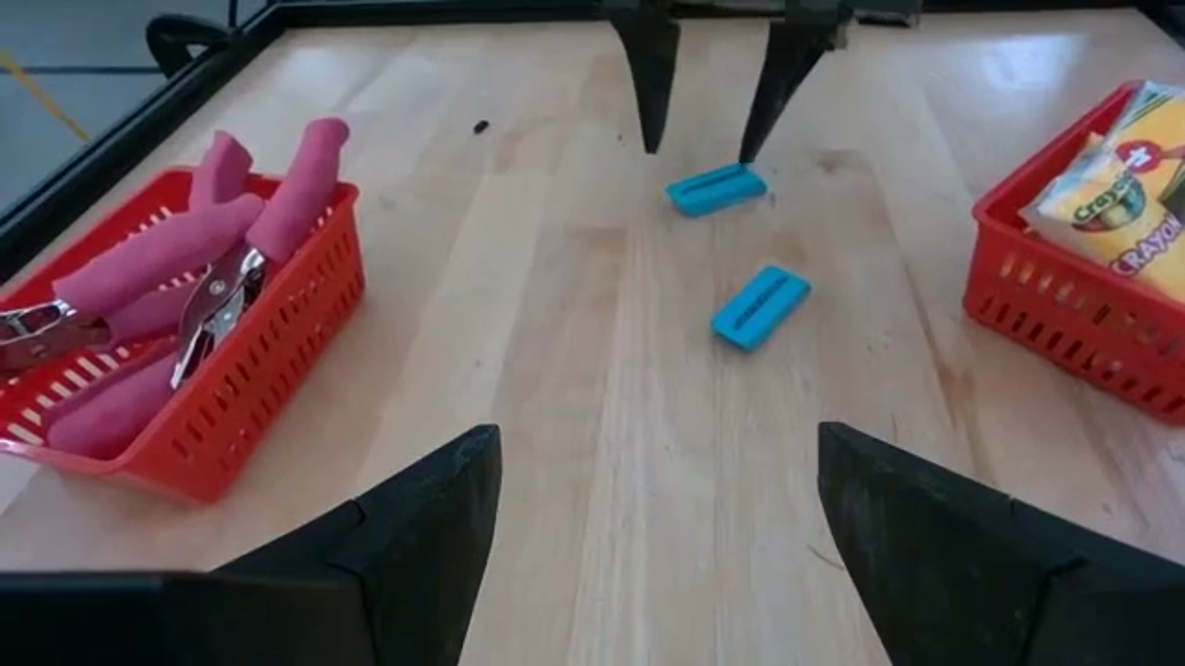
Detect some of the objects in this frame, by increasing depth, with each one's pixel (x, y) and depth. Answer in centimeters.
yellow crayon package: [1097, 209]; 20.5 cm
red plastic basket: [193, 450]; 21.3 cm
red plastic basket: [1115, 333]; 21.9 cm
blue plastic piece: [754, 313]; 26.7 cm

